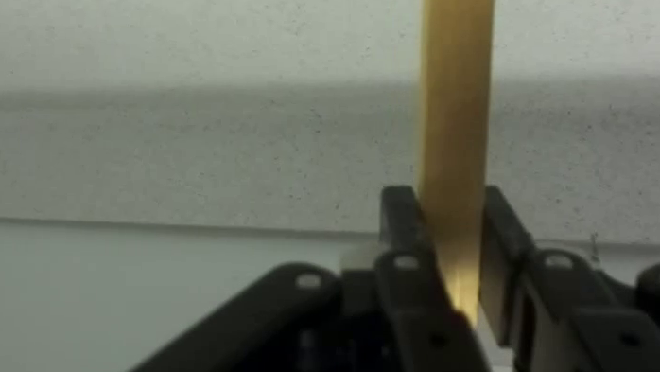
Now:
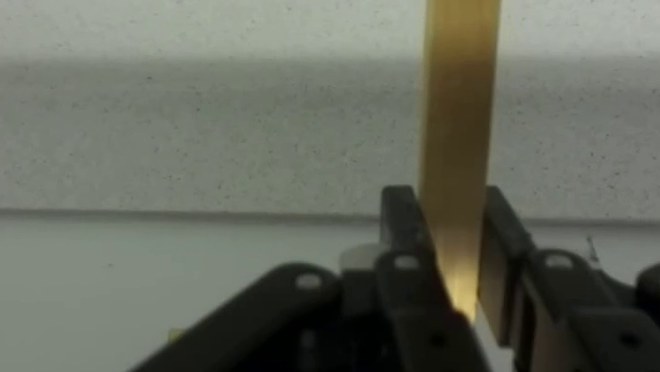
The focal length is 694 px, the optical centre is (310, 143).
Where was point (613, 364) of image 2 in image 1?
on the gripper
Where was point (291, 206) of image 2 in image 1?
hidden
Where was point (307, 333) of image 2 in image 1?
on the gripper
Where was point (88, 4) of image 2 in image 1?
[214, 36]
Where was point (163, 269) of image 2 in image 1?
hidden
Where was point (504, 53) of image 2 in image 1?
[627, 72]
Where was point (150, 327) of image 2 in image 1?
hidden
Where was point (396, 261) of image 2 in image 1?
on the gripper
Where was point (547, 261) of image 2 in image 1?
on the gripper
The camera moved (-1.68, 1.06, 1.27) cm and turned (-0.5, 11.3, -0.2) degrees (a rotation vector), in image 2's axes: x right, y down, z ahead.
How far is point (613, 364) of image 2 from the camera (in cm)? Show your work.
Same point in image 1: it moves with the camera, so can't triangulate
Estimated depth ≈ 9.2 cm
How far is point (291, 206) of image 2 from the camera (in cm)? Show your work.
Same point in image 1: hidden, so can't triangulate
Estimated depth ≈ 48.3 cm
